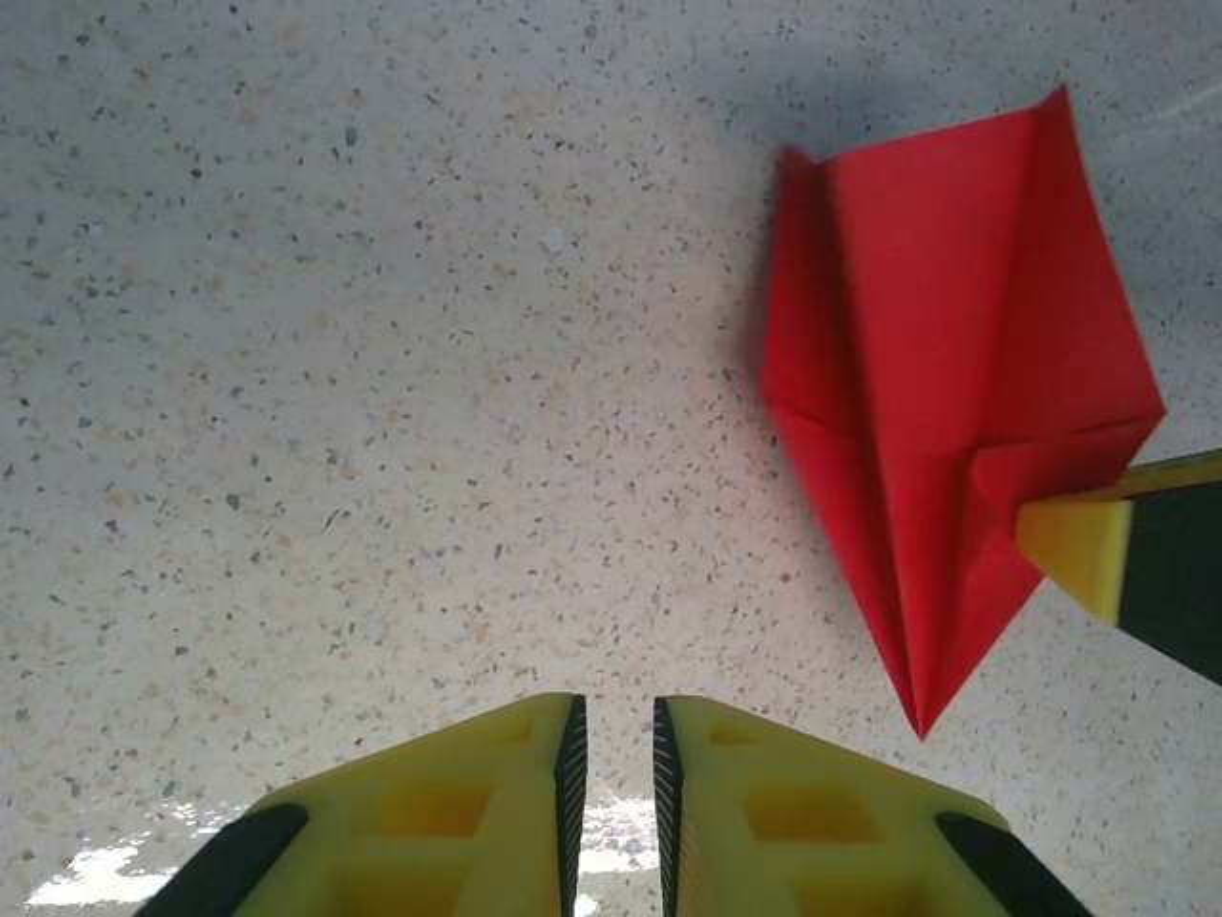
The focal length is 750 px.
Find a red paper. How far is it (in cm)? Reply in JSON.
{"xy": [957, 371], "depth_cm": 24.0}
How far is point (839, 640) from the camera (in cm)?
27.2
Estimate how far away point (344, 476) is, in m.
0.206
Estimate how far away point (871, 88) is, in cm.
28.0
